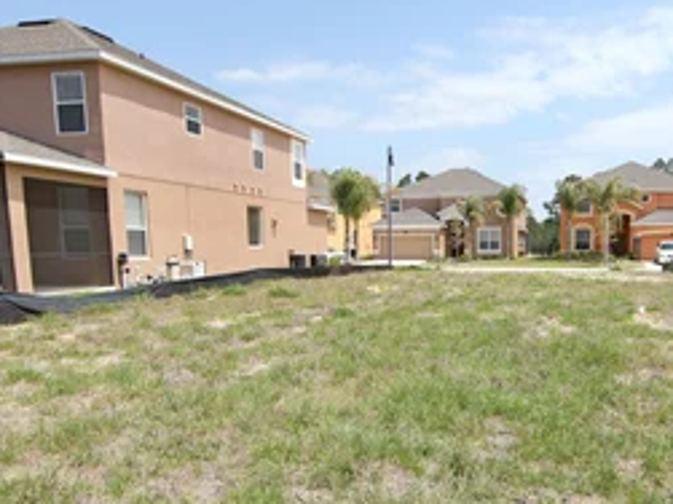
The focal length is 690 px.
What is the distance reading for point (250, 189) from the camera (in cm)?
2600

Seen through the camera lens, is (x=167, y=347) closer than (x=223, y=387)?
No

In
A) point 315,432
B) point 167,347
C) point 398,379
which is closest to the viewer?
point 315,432

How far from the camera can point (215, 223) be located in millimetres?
23774

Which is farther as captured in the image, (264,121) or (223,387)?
(264,121)

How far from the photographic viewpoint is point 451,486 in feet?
13.6

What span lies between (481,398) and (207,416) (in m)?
2.39

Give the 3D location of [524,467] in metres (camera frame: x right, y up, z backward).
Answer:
(1.28, -1.47, -4.40)

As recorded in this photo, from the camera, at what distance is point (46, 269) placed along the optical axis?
792 inches

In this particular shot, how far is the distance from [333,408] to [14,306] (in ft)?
27.3

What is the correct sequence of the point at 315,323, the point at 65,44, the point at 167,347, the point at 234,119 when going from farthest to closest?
the point at 234,119, the point at 65,44, the point at 315,323, the point at 167,347

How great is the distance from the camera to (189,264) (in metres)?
21.4

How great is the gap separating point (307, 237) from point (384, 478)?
2646 cm

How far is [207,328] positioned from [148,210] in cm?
1016

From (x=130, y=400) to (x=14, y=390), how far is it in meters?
1.40

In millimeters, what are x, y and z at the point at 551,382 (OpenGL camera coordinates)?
(2214, -1335, -6707)

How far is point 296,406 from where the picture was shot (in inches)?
242

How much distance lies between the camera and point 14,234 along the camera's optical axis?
17.4m

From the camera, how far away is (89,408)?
6430 millimetres

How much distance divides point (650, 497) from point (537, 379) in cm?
306

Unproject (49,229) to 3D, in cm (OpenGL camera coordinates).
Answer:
(-728, 39, -1997)

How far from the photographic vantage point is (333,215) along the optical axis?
40.3 m

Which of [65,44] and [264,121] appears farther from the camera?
[264,121]
